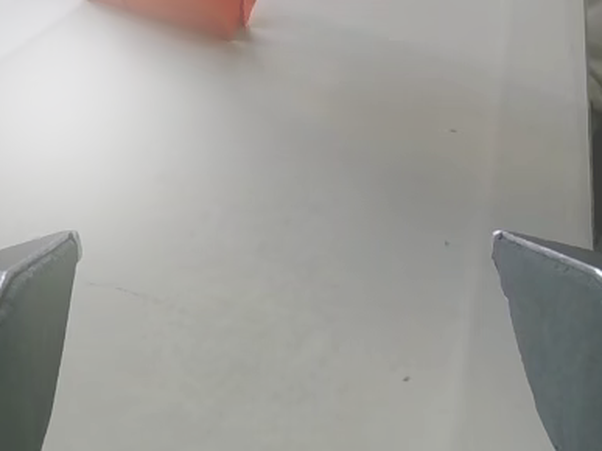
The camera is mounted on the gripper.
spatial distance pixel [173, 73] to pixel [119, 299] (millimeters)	167
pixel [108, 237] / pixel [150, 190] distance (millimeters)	35
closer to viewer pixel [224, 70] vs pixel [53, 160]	pixel [53, 160]
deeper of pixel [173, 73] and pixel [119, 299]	pixel [173, 73]
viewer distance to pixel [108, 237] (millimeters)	267
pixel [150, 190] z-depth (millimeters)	290
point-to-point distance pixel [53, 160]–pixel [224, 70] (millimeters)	124
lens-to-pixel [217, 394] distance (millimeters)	220
